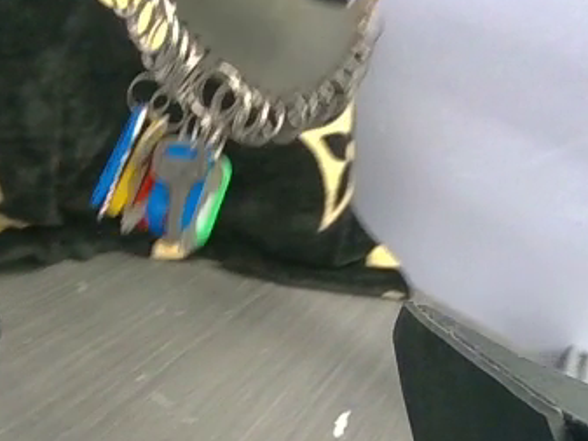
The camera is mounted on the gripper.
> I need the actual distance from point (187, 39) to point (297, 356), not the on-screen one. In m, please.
roughly 0.398 m
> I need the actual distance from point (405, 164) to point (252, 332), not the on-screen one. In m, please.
roughly 0.323 m
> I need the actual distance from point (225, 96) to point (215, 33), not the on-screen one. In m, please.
roughly 0.028 m
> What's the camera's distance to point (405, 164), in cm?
roughly 84.0 cm
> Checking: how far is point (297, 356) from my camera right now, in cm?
roughly 61.4 cm
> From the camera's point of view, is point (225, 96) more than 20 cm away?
yes
